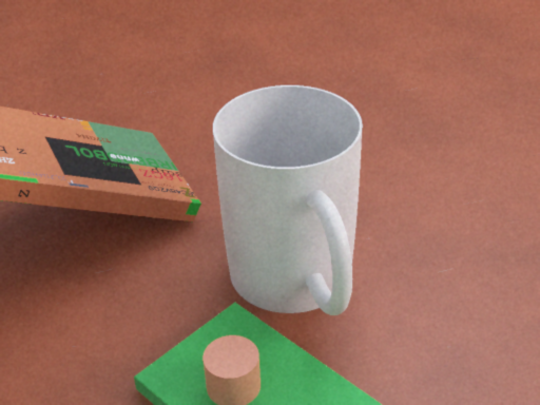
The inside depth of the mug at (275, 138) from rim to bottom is 9.6 centimetres.
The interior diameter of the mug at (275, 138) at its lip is 7.6 centimetres.
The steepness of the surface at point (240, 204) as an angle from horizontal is 89°.
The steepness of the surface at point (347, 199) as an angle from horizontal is 89°.
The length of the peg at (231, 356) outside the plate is 2.2 centimetres.
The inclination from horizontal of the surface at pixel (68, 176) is 28°.
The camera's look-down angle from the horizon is 39°.
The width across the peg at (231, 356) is 2.8 centimetres.
